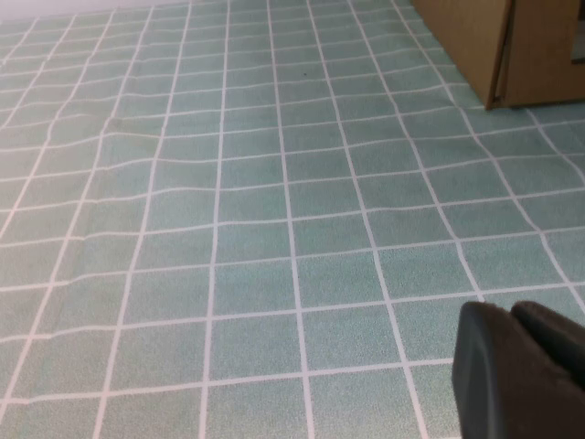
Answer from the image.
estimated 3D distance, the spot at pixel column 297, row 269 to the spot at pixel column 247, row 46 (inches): 12.7
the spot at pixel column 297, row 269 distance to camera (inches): 12.2
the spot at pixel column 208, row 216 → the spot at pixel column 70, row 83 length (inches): 10.1
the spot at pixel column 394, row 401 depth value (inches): 9.6
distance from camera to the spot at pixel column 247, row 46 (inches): 21.9
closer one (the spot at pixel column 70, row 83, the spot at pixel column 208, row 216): spot at pixel column 208, row 216
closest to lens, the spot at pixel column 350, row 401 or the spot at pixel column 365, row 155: spot at pixel column 350, row 401
